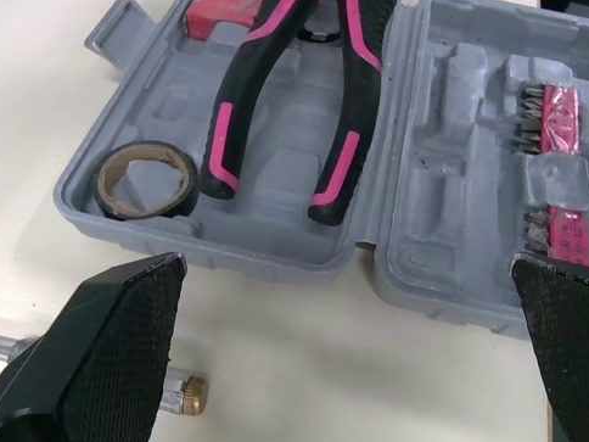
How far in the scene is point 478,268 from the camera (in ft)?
0.624

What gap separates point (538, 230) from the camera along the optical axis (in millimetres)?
199

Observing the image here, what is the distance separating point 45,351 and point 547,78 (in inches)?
10.13

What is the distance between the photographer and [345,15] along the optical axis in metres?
0.180

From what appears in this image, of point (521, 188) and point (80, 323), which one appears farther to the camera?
point (521, 188)

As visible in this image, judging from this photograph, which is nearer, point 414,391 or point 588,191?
point 414,391

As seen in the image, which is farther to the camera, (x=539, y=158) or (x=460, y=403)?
(x=539, y=158)

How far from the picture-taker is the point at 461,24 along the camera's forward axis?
26.9cm

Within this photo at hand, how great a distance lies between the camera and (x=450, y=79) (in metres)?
0.240

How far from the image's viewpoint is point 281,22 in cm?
18.2

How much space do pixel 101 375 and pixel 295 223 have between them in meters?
0.136

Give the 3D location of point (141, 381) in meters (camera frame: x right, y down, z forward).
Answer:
(-0.025, 0.026, 0.078)

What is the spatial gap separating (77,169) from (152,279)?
13.5 centimetres

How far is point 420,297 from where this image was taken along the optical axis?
0.551ft

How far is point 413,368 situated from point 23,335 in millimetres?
140

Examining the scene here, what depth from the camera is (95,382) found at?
63mm

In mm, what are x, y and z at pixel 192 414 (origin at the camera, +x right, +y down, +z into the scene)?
(-34, 64, 158)

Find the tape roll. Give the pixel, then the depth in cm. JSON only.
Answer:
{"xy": [141, 179], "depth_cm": 20.2}
